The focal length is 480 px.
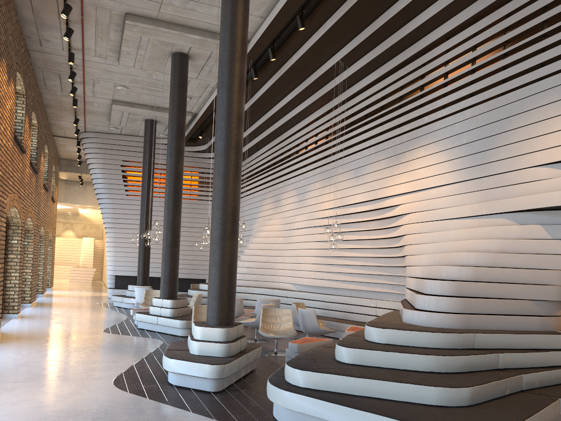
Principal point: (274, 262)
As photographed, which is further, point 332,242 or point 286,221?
point 286,221

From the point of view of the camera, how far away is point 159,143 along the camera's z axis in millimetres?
18187

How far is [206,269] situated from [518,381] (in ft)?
51.0

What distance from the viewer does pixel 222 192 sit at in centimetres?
622

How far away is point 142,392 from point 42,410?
3.70 ft

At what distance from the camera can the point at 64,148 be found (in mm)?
20627

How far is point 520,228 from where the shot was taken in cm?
594

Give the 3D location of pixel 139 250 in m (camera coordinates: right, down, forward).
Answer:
(-4.31, -0.38, 15.37)

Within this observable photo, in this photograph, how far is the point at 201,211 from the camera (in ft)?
61.1

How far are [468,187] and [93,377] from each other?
5.74 meters

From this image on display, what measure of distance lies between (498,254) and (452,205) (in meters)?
1.61

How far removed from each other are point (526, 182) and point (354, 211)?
13.9ft

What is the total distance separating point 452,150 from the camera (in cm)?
728

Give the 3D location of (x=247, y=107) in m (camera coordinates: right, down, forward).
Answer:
(-0.75, -4.21, 13.13)

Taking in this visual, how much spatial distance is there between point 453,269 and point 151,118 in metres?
12.1

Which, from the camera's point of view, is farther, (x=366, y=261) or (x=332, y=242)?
(x=366, y=261)

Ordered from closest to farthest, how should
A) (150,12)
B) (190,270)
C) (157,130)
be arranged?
(150,12), (157,130), (190,270)

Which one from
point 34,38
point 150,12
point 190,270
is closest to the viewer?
point 150,12

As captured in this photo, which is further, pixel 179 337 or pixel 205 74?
pixel 205 74

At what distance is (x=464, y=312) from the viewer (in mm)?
5412

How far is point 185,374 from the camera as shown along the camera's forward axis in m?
5.71

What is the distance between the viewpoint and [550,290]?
5.57 m

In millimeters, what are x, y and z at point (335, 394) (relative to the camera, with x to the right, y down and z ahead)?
(550, 1193, 4381)
